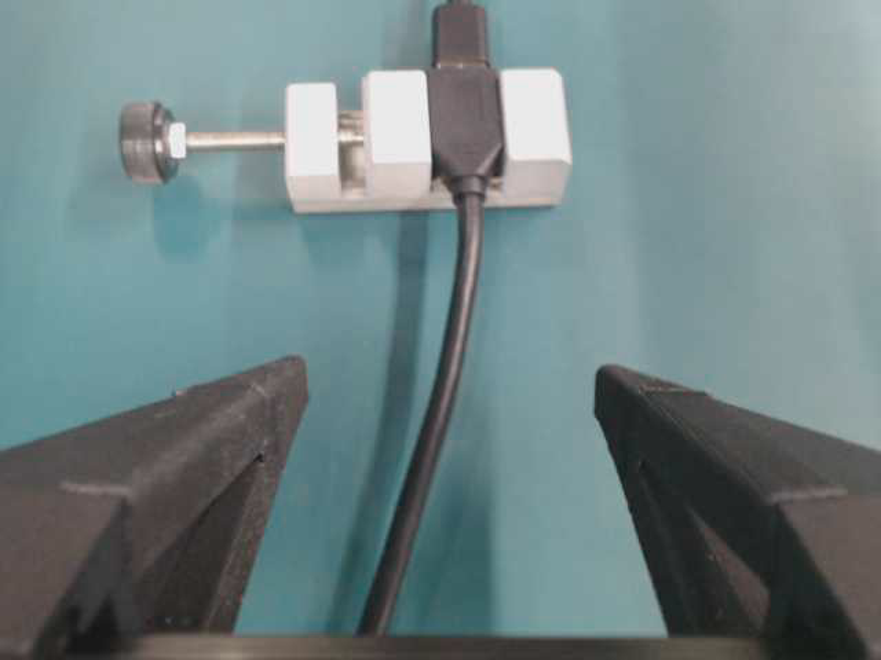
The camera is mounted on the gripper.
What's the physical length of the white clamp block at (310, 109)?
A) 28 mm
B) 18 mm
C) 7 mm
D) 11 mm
A) 28 mm

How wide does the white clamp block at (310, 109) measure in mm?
12 mm

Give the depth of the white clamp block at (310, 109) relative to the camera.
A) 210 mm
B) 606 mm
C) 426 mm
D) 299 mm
A) 210 mm

